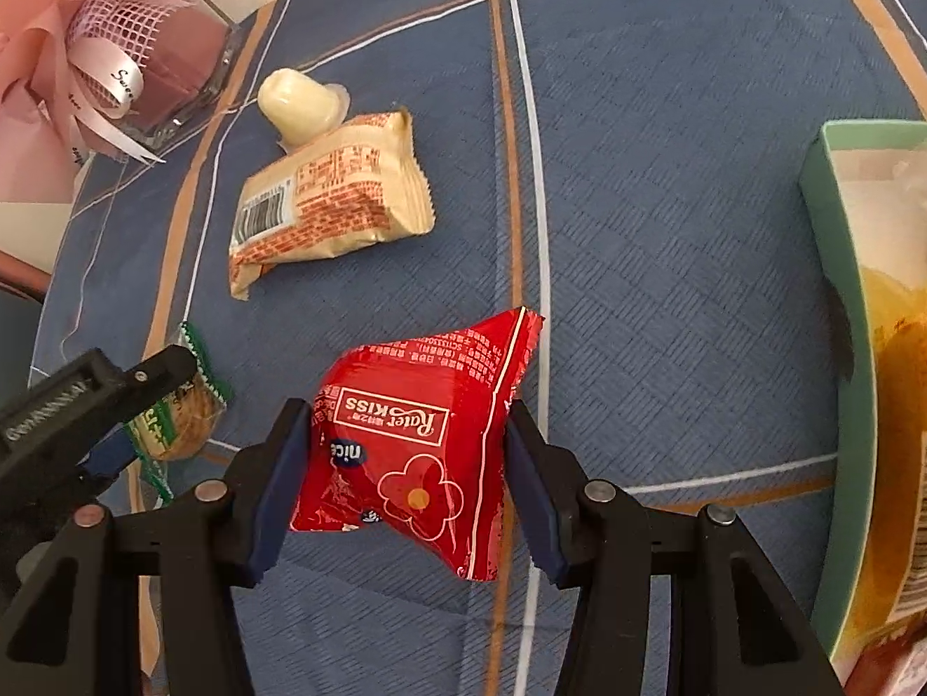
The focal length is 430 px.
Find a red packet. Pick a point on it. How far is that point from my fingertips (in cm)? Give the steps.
Where the fingertips would meet: pixel (403, 412), depth ≈ 12.9 cm
Red packet: pixel (409, 418), depth ≈ 9.6 cm
Ahead = object depth − fingertip depth = 9.6 − 12.9 = -3.3 cm
Right of the fingertips ≈ 0.1 cm
Down from the fingertips ≈ -0.8 cm
Straight-line distance = √(ahead² + right² + down²) = √((-3.3)² + 0.1² + (-0.8)²) = 3.4 cm
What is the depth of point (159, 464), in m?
0.201
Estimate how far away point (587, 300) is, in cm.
12.5
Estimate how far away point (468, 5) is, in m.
0.192
